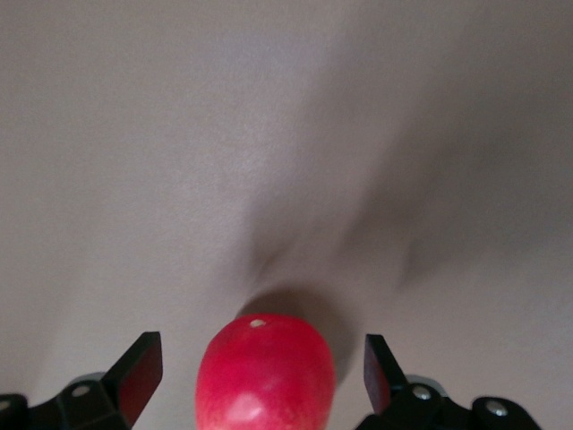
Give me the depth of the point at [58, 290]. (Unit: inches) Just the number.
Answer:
9.4
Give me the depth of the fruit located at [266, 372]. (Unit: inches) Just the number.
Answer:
6.3
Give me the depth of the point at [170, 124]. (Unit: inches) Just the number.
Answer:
7.8
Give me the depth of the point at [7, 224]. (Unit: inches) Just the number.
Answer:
9.1
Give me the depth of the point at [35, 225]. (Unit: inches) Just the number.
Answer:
9.0
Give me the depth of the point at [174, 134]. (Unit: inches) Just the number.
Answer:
7.8
